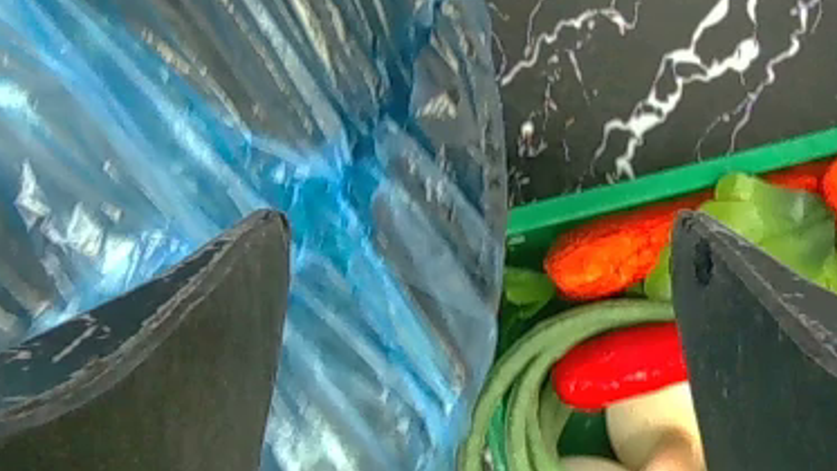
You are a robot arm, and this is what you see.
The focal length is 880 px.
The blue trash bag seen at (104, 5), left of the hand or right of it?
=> Left
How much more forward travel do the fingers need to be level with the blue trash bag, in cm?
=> 6.9 cm
